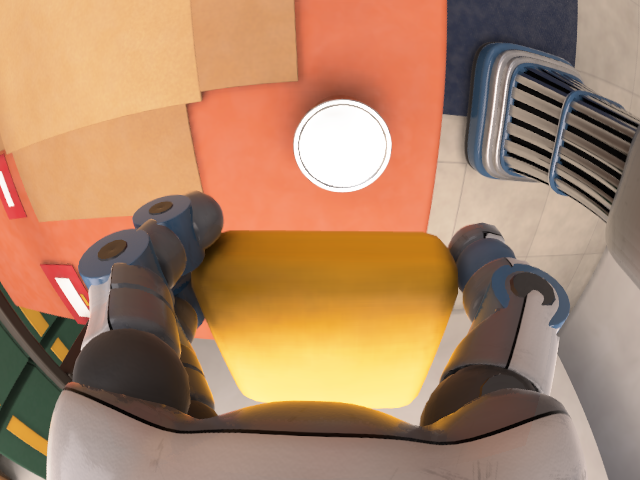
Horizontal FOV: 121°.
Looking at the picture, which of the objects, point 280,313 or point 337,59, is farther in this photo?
point 337,59

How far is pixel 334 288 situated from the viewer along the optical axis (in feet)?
0.310

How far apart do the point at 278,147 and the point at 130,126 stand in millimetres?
228

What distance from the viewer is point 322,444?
0.095 feet

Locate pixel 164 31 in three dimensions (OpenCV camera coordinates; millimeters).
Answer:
(-199, -266, 288)

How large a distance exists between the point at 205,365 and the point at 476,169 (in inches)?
59.98

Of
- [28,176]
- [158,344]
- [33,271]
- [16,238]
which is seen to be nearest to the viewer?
[158,344]

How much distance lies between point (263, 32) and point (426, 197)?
0.315 meters

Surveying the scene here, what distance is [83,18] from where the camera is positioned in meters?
0.258

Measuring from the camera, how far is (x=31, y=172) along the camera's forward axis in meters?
0.399

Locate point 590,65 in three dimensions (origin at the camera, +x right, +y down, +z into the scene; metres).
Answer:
(1.212, -0.782, 0.810)

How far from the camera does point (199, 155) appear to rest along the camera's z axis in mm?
398

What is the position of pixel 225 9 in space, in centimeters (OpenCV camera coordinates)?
(-11.3, -27.7, 27.9)

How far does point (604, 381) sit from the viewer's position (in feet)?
3.902

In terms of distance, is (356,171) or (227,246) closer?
(227,246)

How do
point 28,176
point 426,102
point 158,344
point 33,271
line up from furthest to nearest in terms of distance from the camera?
1. point 33,271
2. point 28,176
3. point 426,102
4. point 158,344

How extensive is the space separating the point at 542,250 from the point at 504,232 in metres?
0.334

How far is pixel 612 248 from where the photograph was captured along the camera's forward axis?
1.402 feet

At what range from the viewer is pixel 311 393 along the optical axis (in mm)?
133

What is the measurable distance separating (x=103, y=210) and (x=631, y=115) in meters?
1.181

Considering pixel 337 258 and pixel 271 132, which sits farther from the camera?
pixel 271 132

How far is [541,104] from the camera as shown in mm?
645

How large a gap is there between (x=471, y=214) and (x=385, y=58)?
114.6 centimetres
